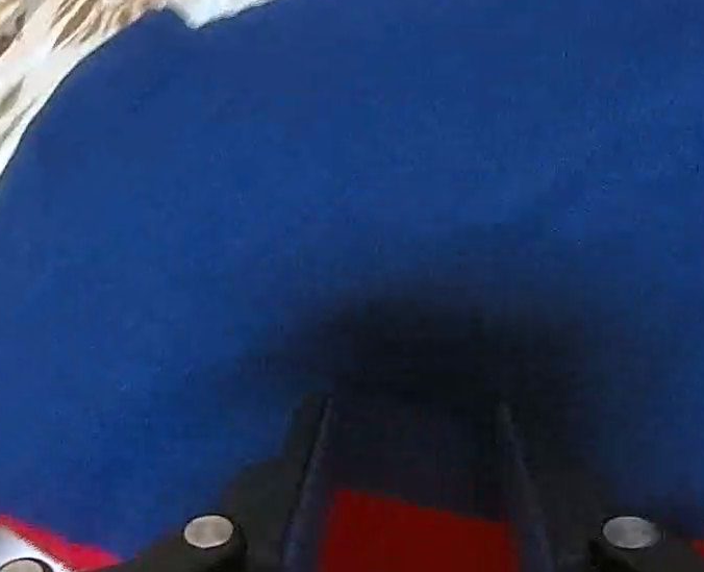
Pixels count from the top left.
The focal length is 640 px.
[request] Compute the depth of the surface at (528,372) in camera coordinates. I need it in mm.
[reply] Roughly 135 mm.
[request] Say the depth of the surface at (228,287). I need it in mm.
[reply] Roughly 173 mm.
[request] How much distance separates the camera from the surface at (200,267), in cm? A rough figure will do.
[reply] Roughly 18 cm.
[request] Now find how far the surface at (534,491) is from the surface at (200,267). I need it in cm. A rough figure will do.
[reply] Roughly 12 cm.
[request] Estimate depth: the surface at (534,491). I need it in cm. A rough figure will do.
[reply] Roughly 9 cm.
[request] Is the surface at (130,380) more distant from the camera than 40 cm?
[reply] No.
